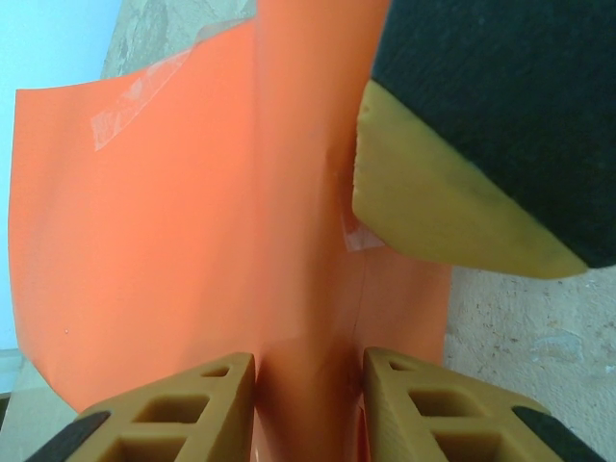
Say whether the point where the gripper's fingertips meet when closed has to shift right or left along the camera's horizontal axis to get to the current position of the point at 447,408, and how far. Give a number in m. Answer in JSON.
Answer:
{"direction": "right", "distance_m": 0.027}

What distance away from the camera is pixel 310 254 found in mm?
80

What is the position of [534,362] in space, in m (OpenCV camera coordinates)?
(0.072, 0.042, 0.115)

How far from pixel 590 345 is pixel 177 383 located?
113 mm

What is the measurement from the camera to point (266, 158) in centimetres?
9.3

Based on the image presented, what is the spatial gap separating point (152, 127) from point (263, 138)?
0.218 ft

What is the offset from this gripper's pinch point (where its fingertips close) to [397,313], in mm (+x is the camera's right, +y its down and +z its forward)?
(24, -12, 6)

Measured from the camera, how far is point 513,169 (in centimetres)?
4.3

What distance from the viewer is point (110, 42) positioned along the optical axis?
390 millimetres

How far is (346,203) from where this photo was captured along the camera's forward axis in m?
0.082

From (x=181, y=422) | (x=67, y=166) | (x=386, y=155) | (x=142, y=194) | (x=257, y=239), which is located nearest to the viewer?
(x=386, y=155)

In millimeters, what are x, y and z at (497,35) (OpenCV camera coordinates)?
(20, -20, 38)

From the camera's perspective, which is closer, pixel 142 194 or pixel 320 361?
pixel 320 361

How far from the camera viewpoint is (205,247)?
4.55 inches

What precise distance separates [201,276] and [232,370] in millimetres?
42

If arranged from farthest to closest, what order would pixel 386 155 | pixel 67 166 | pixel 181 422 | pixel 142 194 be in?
pixel 67 166 → pixel 142 194 → pixel 181 422 → pixel 386 155

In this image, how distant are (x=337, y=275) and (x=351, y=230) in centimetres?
1.0

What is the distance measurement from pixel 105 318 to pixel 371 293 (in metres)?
0.109

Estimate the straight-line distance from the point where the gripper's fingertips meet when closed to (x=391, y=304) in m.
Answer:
0.026

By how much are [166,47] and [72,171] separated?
18.2 cm

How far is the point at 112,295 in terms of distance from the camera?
0.142 meters

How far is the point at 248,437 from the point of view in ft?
0.268

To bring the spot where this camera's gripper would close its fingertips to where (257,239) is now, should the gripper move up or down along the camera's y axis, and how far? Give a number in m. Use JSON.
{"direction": "up", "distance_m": 0.031}

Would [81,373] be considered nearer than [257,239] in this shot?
No

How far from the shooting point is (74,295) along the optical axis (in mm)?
158

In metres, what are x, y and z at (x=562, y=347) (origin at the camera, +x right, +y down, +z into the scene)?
(0.078, 0.036, 0.111)

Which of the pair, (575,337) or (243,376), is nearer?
(243,376)
